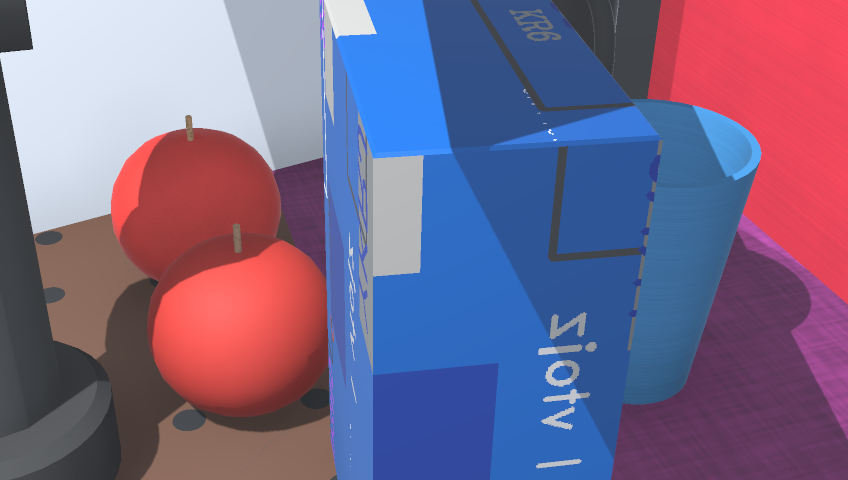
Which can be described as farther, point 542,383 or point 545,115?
point 542,383

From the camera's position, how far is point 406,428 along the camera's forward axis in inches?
10.15

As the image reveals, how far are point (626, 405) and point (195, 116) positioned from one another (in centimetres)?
24.1

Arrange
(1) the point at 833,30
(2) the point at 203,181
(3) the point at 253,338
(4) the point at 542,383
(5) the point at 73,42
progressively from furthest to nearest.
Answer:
1. (1) the point at 833,30
2. (5) the point at 73,42
3. (2) the point at 203,181
4. (3) the point at 253,338
5. (4) the point at 542,383

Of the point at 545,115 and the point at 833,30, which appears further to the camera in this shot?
the point at 833,30

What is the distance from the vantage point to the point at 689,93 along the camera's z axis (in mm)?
997

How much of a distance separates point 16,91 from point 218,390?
18.0 cm

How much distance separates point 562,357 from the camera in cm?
25.5

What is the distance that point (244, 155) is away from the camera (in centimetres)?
44.8

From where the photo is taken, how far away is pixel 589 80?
0.252 m

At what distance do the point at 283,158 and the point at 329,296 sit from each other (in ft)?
0.725

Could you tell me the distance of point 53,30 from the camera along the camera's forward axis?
46.5 centimetres

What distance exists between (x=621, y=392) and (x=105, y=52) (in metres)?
0.308

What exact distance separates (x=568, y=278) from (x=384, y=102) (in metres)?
0.055

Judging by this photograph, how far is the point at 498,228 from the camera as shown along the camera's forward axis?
0.233m

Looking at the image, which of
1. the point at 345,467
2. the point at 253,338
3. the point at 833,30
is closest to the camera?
the point at 345,467

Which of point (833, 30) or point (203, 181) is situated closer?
point (203, 181)

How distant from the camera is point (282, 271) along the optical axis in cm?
37.8

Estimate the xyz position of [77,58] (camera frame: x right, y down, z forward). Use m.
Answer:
(-0.147, -0.077, 0.476)

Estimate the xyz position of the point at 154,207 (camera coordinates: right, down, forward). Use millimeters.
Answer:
(-104, -13, 430)

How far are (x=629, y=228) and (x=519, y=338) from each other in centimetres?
3.5

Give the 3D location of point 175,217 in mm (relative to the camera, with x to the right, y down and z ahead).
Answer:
(-95, -9, 429)

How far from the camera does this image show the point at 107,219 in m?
0.515
